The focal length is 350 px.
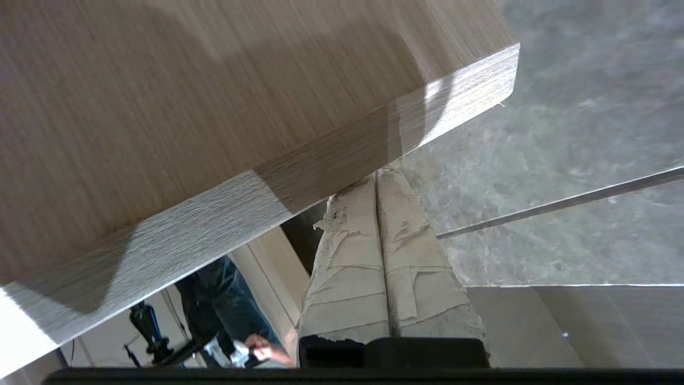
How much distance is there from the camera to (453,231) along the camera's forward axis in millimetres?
307

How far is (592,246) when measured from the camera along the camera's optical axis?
7.99 inches

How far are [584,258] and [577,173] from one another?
5.9cm

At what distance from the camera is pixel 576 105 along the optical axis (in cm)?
17.2

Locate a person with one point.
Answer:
(214, 299)

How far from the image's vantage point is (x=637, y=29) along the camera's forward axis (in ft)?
0.459

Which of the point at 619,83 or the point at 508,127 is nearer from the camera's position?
the point at 619,83

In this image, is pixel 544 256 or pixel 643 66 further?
pixel 544 256

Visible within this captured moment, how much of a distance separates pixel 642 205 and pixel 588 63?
0.076 metres

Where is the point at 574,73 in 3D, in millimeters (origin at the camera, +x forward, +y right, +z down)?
(166, 113, -59)

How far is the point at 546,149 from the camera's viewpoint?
197 millimetres

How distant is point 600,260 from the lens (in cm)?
20.3

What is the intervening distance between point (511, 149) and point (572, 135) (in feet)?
0.128

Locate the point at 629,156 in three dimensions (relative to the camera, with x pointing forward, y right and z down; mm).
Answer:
(164, 138, -18)

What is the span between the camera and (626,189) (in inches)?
6.77

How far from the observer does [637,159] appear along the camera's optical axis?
16.1cm

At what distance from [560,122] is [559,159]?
0.074 feet

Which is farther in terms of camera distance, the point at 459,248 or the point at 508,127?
the point at 459,248
